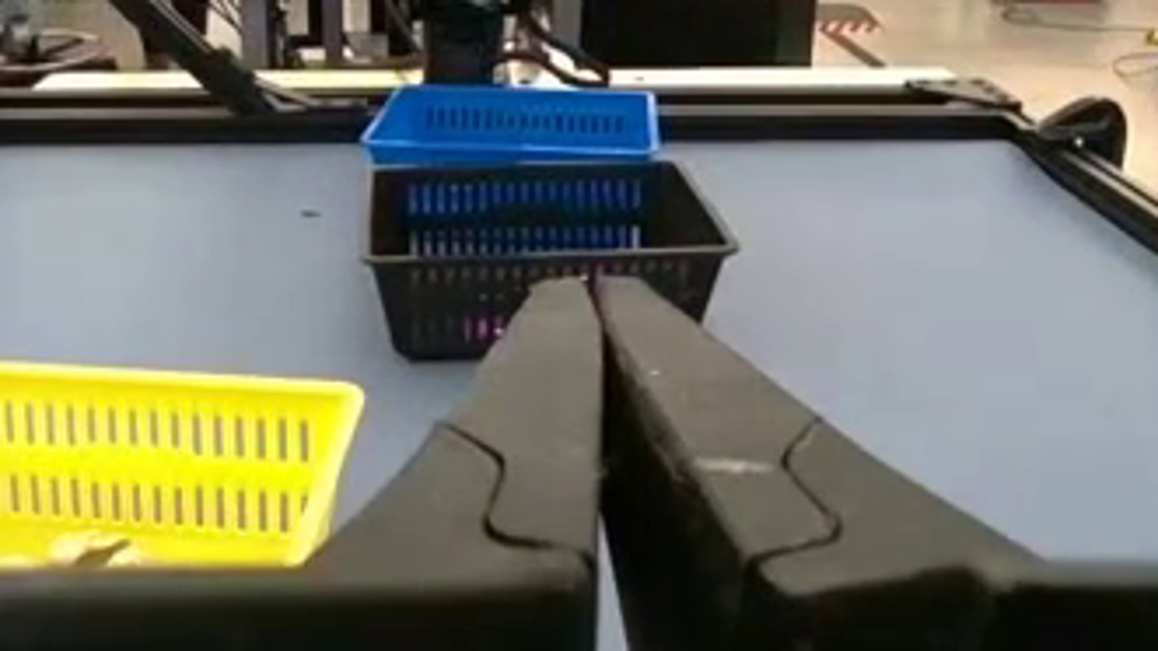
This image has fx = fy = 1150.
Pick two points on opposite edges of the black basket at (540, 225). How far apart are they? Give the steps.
Real size: about 14.3 cm
Edges: (369, 265), (725, 255)
Size in pixels = sqrt((725 - 369)^2 + (265 - 255)^2) = 356 px
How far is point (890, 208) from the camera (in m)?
0.648
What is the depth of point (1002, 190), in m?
0.670
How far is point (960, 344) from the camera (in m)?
0.496
